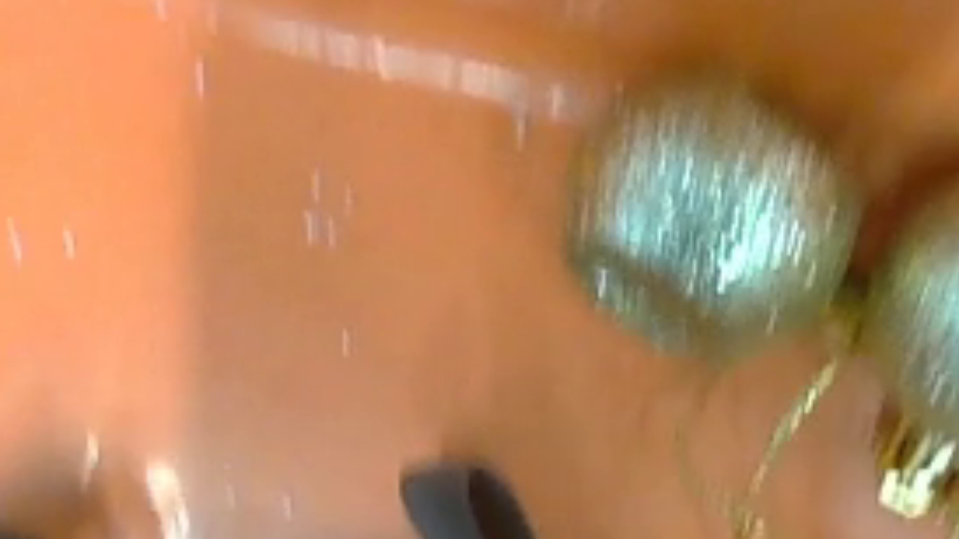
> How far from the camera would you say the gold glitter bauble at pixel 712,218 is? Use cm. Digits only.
16.1
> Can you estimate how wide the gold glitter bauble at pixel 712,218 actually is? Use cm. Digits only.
3.6
